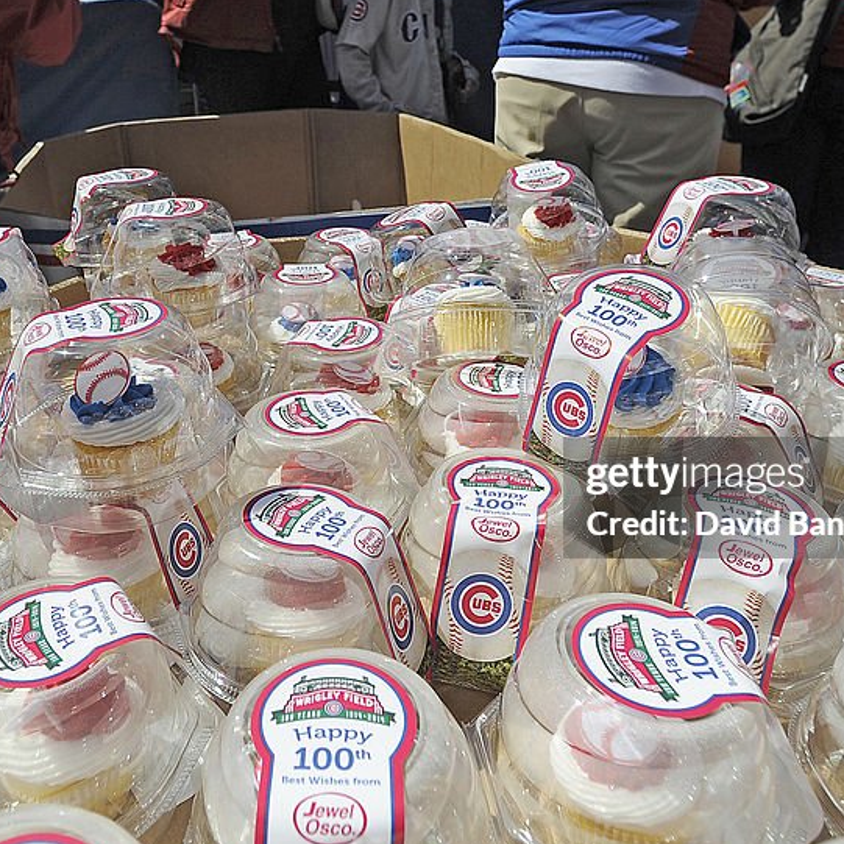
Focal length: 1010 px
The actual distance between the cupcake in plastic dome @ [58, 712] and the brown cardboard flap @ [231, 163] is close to 59.6 cm.
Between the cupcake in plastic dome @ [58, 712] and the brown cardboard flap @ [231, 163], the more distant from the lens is the brown cardboard flap.
